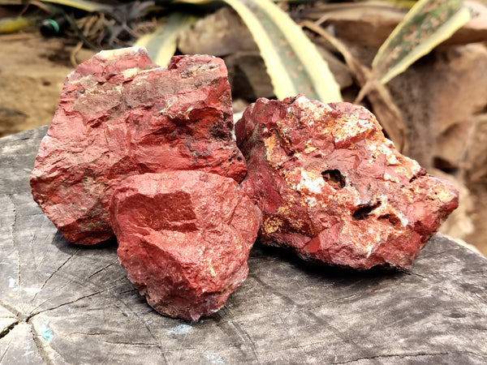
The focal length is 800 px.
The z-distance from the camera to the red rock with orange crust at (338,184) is 34.0 cm.
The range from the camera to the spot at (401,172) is 34.1 cm.
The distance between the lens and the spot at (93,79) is 34.7 cm.
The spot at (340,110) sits 34.8 cm from the camera.
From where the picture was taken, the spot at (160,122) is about 33.2 cm away.
